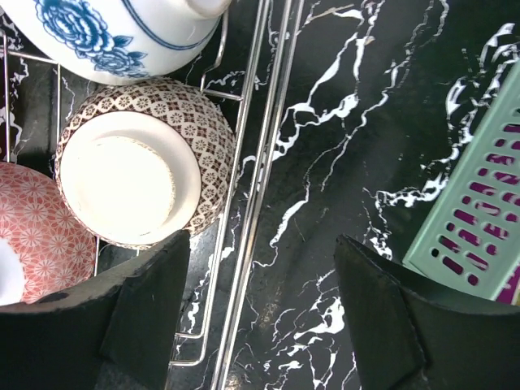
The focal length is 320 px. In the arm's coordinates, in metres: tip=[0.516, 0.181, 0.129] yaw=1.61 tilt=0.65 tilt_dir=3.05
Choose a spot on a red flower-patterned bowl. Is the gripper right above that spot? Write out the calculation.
Red flower-patterned bowl: pixel (47, 251)
Spot straight below the gripper: (247, 191)
Error right in the image ≈ -0.126 m
Error up in the image ≈ -0.022 m
Image right, in the arm's axes = (cos(yaw), sin(yaw)) = (cos(1.61), sin(1.61)) = (-0.039, 0.999)
Image up, in the arm's axes = (-sin(yaw), cos(yaw)) = (-0.999, -0.039)
Move = error right × image right + error up × image up = -0.126 × (-0.039, 0.999) + (-0.022) × (-0.999, -0.039) = (0.027, -0.125) m
New position = tip + move = (0.516, 0.181) + (0.027, -0.125) = (0.543, 0.056) m
Distance to move = √(0.027² + (-0.125)²) = 0.128 m
Lined up (within 0.02 m)? 0.128 ≥ 0.02, so no
